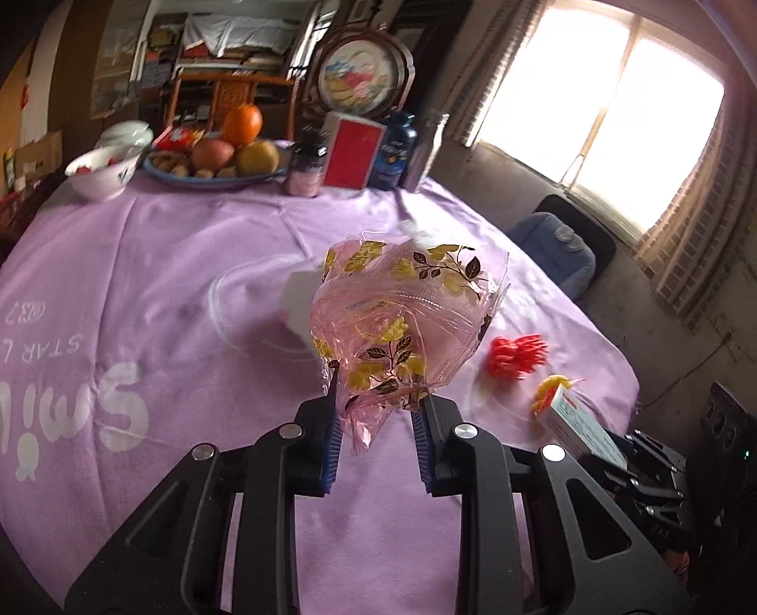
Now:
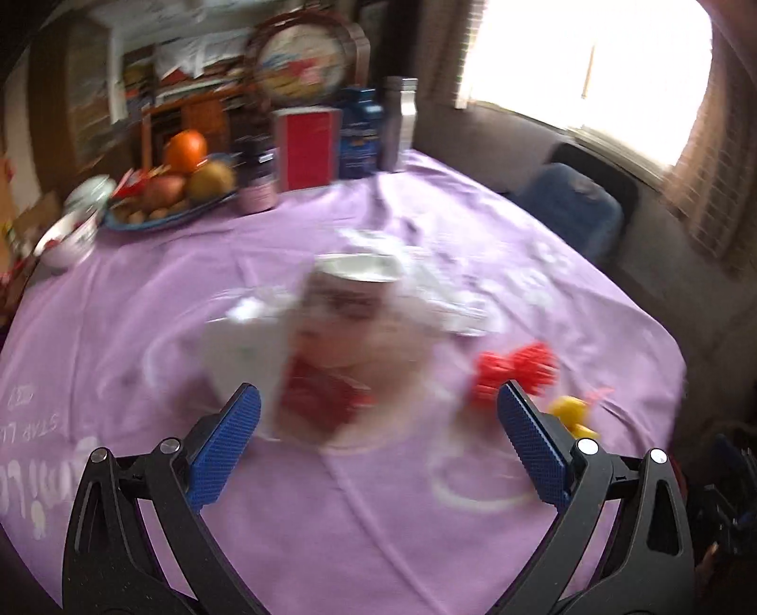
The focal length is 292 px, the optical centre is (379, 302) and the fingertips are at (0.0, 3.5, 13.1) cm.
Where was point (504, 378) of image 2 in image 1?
[513, 355]
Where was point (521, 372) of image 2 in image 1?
[525, 351]
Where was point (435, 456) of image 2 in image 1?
[467, 404]
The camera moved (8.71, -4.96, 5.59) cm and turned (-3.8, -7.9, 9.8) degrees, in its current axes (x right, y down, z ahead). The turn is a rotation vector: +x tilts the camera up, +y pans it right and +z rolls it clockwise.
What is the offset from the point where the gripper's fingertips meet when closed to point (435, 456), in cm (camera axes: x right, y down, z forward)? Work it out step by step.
Same point in image 1: (467, 404)
Lens distortion: large, but it mostly cancels out here
Corrected for the turn = (467, 404) rotated by (3.8, 7.9, -9.8) degrees = (526, 367)
Shift in x = 526 - 435 = 91 px
Pixels from centre = 526 - 379 = 147 px
Depth = (focal length × move right - pixels from centre × move ahead) / shift = (292 × 8.71 - 147 × 5.59) / 91 = (2543.32 - 821.73) / 91 = 1721.59 / 91 = 18.9 cm
Right of the camera ≈ 4.1 cm
Down from the camera ≈ 11.2 cm
Offset = (right, down, depth) - fingertips = (4.1, 11.2, 18.9) - (0.0, 3.5, 13.1) = (4.1, 7.7, 5.8) cm
Between the fingers? no
